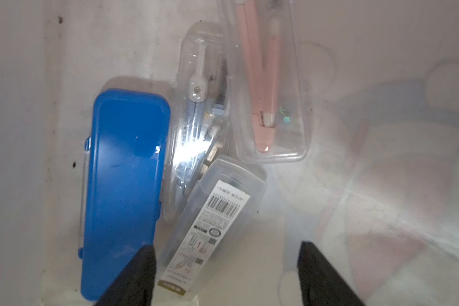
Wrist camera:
In the camera picture, the jaws need to travel toward the pink compass seen at (264,50) by going up.
The horizontal offset in the image from the tool tip to the pink compass seen at (264,50) is 0.028m to the right.
Measured along the approach axis, the fingertips are short of the pink compass seen at (264,50) by 0.099m.
